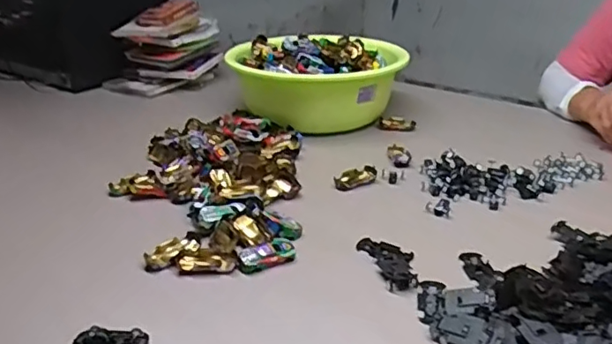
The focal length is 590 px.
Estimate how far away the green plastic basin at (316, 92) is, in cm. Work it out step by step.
Opposite edges: (226, 63), (409, 54)
Real span ≈ 33.1 cm
Apparent span = √((409 − 226)² + (63 − 54)²) = 183 px
Distance = focal length × real span / apparent span = 590 × 33.1 / 183 = 106.7 cm
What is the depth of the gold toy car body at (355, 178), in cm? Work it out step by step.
Opposite edges: (334, 184), (377, 171)
Real span ≈ 6.3 cm
Apparent span = √((377 − 334)² + (184 − 171)²) = 45 px
Distance = focal length × real span / apparent span = 590 × 6.3 / 45 = 82.6 cm
